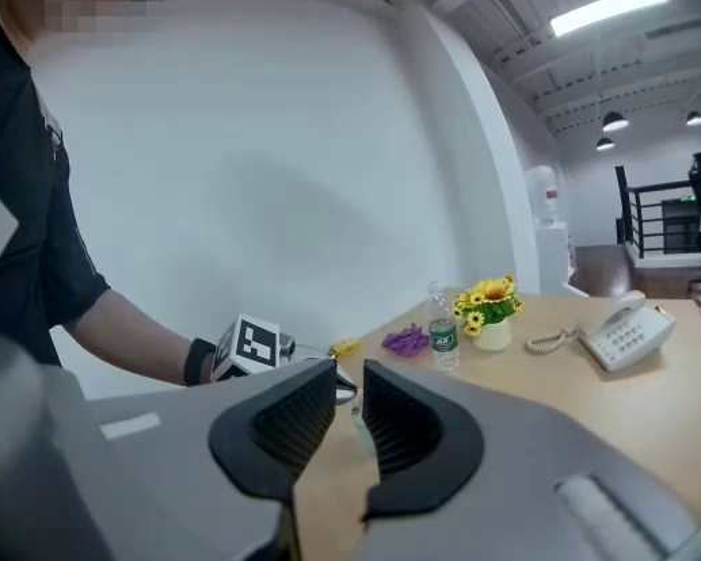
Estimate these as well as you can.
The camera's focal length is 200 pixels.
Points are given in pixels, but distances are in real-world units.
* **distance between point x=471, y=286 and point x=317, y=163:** 41.2 in
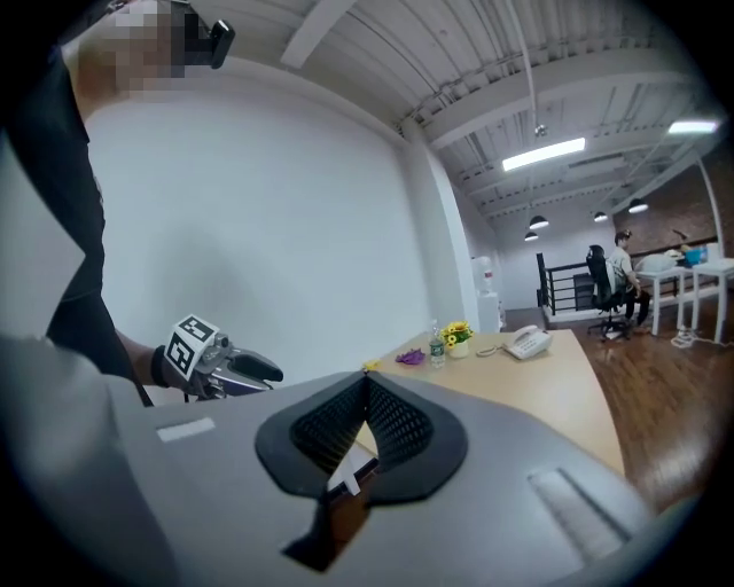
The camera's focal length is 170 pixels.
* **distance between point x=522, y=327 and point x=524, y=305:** 87.3 in
